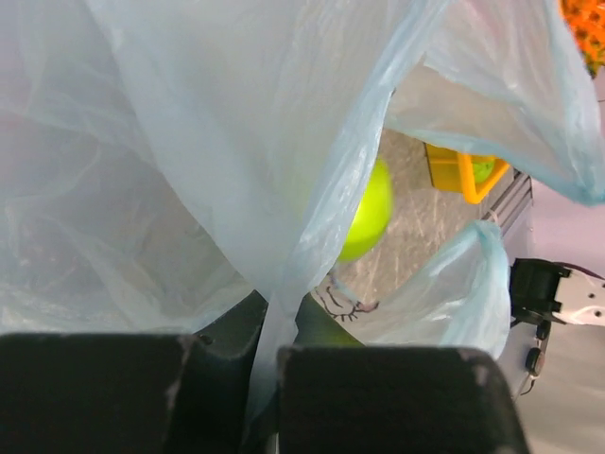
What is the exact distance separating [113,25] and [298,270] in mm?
218

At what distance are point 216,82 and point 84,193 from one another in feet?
0.38

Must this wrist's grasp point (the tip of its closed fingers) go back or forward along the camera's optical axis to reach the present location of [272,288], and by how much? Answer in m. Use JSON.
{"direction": "back", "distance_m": 0.035}

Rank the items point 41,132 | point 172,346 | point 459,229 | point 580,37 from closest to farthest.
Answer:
1. point 172,346
2. point 41,132
3. point 580,37
4. point 459,229

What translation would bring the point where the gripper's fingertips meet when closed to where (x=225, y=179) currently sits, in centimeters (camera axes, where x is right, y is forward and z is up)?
(-4.7, 10.8, 5.3)

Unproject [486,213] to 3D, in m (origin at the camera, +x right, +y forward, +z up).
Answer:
(0.321, 0.637, 0.028)

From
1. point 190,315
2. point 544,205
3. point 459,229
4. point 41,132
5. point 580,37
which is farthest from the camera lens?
point 544,205

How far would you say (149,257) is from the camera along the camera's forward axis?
0.27 m

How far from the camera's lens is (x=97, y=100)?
0.779 ft

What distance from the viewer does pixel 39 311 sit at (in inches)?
9.16

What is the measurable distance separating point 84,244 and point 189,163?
3.47 inches

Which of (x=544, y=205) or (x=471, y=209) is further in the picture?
(x=544, y=205)

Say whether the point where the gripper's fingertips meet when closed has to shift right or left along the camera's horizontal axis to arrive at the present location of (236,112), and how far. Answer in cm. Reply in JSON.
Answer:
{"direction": "left", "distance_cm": 4.0}

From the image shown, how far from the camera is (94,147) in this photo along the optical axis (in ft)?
0.79

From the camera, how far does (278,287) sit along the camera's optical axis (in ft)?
0.38

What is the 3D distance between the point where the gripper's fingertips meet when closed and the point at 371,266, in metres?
0.31

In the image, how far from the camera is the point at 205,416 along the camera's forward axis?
0.147 ft

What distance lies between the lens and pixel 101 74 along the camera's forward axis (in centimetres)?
23.6

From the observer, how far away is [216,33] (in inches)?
10.15

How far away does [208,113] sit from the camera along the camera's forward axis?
26.0cm

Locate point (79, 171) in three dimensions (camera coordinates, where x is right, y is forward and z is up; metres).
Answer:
(-0.143, 0.237, 0.037)

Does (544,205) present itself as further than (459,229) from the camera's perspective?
Yes

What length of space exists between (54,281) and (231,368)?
244mm

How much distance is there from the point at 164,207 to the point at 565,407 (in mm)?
1167

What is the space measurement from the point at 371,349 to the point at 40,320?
0.881 feet

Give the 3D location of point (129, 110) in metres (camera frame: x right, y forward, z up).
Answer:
(-0.116, 0.248, 0.081)

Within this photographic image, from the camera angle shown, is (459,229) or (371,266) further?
(459,229)
